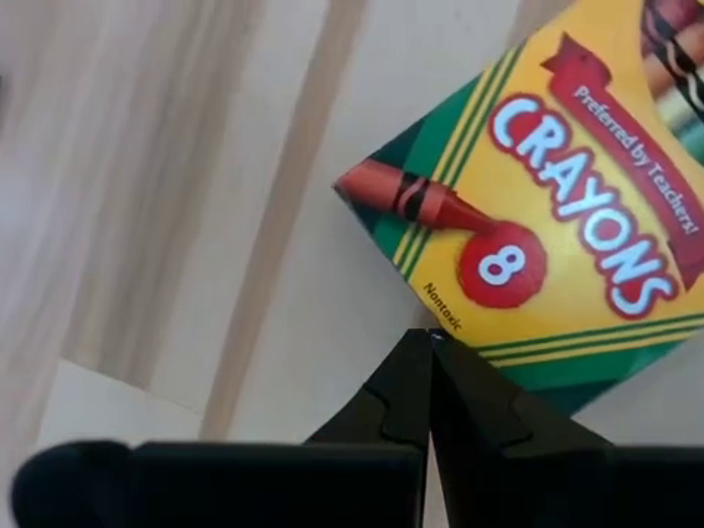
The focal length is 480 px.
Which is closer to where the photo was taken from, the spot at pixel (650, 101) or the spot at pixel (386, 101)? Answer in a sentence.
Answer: Pretty sure it's the spot at pixel (650, 101).
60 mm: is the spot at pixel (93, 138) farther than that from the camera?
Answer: Yes
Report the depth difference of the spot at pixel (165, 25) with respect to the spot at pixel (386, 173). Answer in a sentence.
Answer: That's about 26 mm.
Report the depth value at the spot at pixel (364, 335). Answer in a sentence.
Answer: Its depth is about 118 mm.
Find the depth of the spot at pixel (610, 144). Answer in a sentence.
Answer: Its depth is about 92 mm.
